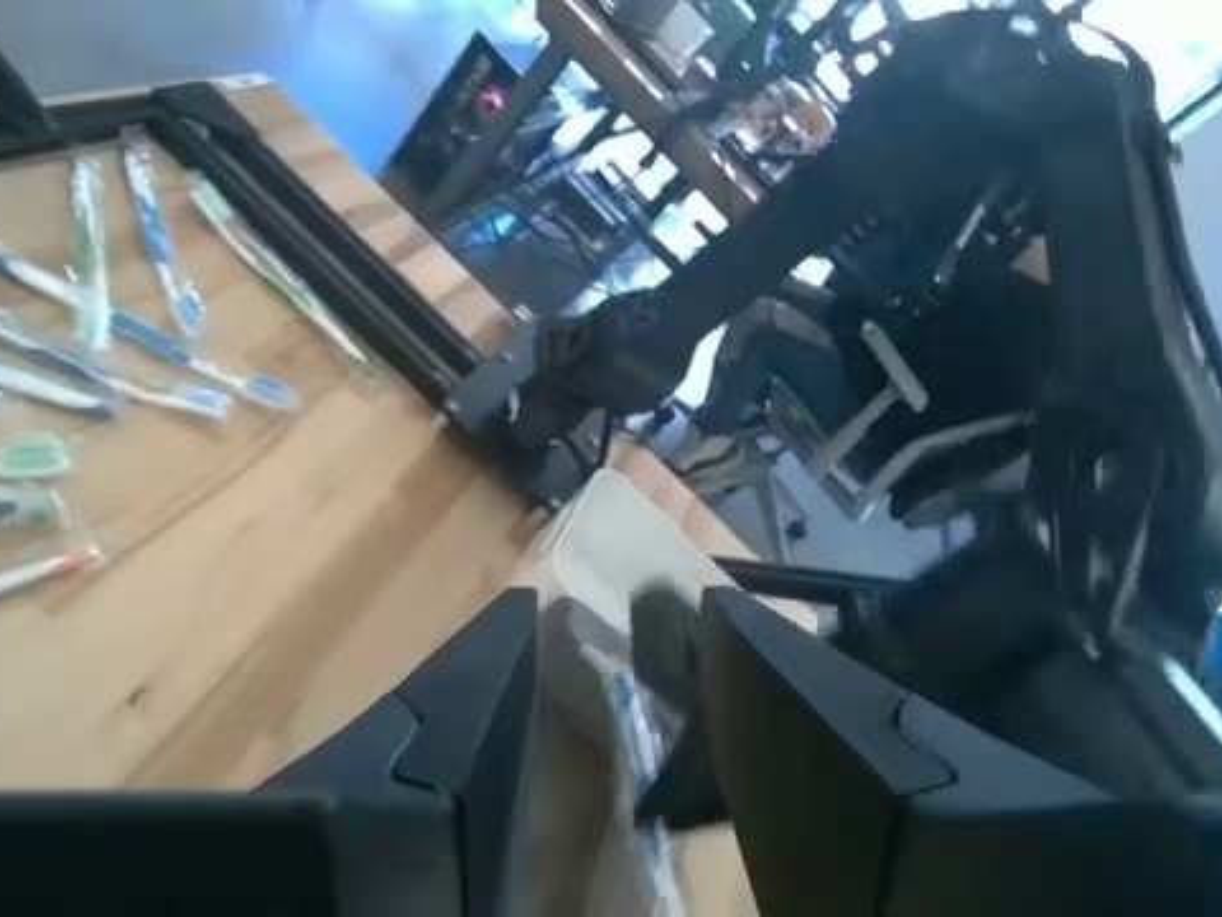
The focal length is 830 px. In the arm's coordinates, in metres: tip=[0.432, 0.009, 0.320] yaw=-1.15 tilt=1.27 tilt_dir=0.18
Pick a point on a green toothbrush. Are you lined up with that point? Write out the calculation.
Green toothbrush: at (29, 459)
Going straight down, the gripper lands: below the picture
Error right in the picture ≈ -0.106 m
Error up in the picture ≈ 0.236 m
Picture right, in the arm's axes = (cos(yaw), sin(yaw)) = (cos(-1.15), sin(-1.15)) = (0.408, -0.913)
Picture up, in the arm's axes = (-sin(yaw), cos(yaw)) = (0.913, 0.408)
Move = error right × picture right + error up × picture up = -0.106 × (0.408, -0.913) + 0.236 × (0.913, 0.408) = (0.172, 0.193) m
New position = tip + move = (0.432, 0.009) + (0.172, 0.193) = (0.604, 0.202) m
Length of the move = √(0.172² + 0.193²) = 0.259 m
Lined up (within 0.02 m)? 0.259 ≥ 0.02, so no
